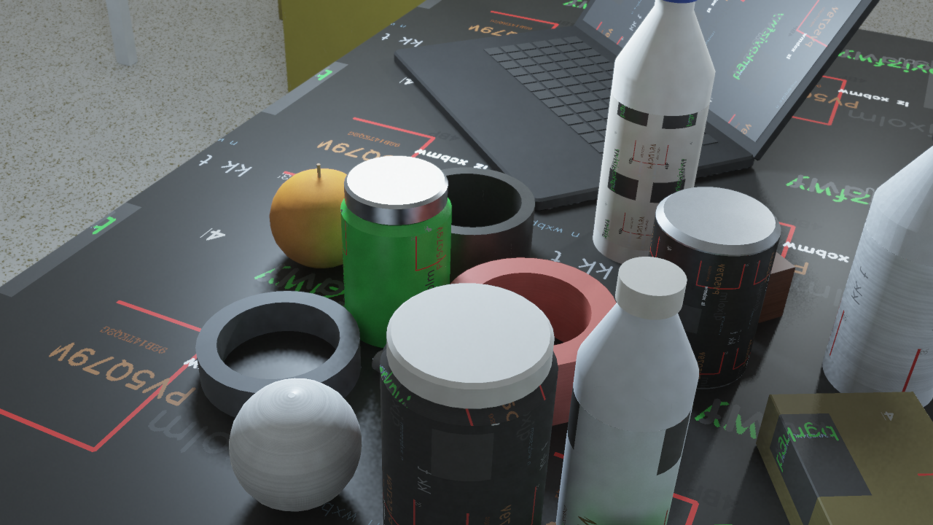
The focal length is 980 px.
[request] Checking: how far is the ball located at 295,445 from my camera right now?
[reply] Maybe 49.1 cm.
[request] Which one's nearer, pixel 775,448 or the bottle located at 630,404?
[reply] The bottle located at 630,404, it seems.
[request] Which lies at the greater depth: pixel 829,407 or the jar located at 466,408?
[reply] Probably pixel 829,407.
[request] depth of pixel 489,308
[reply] Around 46.5 cm.
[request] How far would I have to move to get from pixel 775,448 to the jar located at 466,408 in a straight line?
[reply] 21.8 cm
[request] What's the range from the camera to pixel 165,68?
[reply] About 272.2 cm from the camera.
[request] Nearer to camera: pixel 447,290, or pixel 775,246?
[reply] I'd say pixel 447,290.
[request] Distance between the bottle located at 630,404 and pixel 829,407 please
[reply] About 17.4 cm, straight-line.
